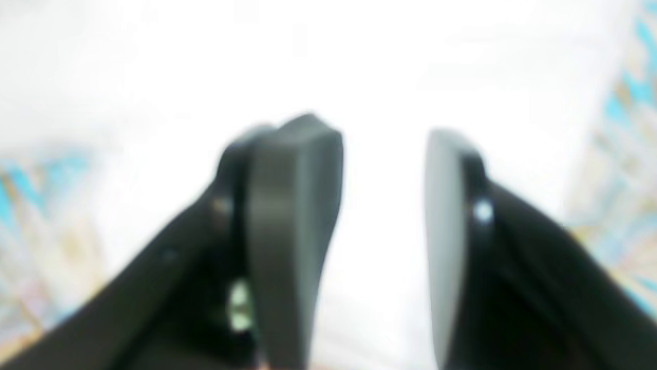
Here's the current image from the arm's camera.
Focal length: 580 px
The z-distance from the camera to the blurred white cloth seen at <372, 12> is 239 mm.
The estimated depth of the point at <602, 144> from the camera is 217 mm.
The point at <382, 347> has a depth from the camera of 208 mm.
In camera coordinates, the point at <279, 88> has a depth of 236 mm.
